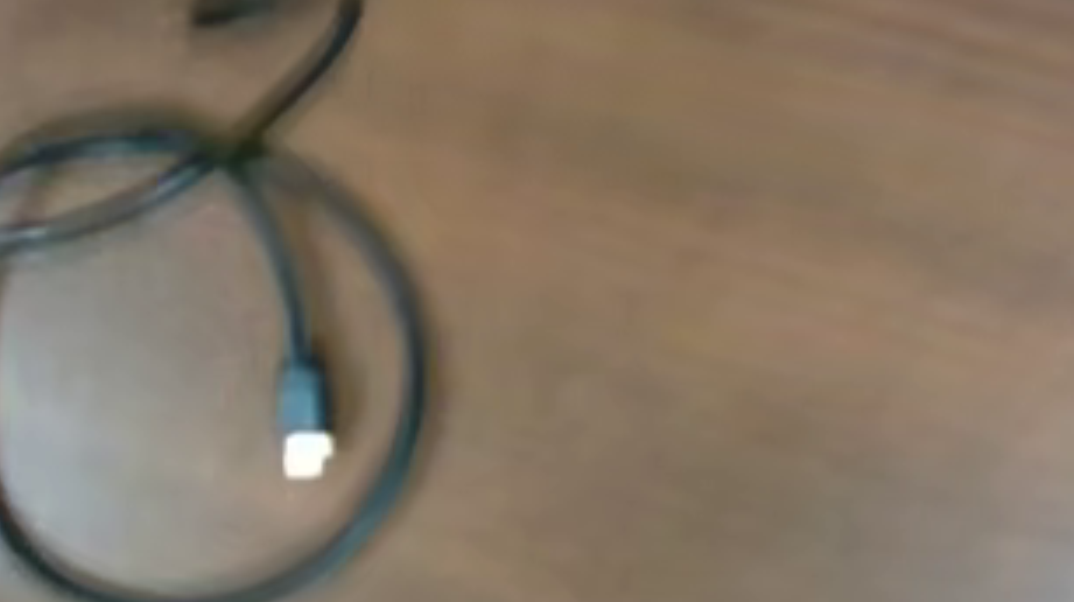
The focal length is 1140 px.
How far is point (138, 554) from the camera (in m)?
0.348
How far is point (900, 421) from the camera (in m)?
0.293
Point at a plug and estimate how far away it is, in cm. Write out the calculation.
Position in the image: (302, 397)
Opposite edges: (298, 359), (311, 477)
Size in the image = √((311 - 298)² + (477 - 359)²) = 119 px
True size ≈ 3.5 cm
Distance from the camera = focal length × true size / size in the image = 1140 × 3.5 / 119 = 33.5 cm
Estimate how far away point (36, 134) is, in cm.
35.7
